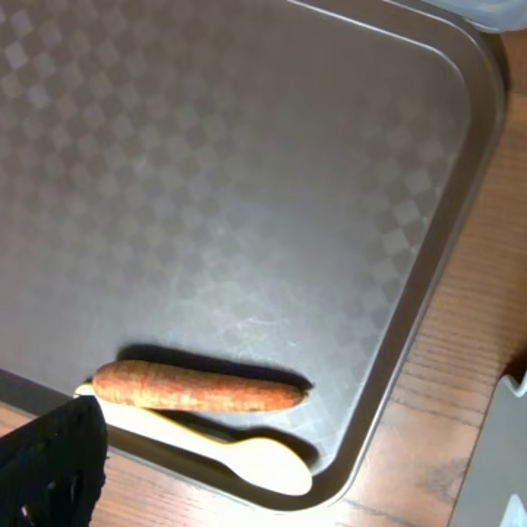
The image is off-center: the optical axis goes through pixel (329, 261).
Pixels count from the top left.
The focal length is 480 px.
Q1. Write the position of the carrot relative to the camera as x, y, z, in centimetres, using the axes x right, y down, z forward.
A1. (-11.2, 7.1, 27.5)

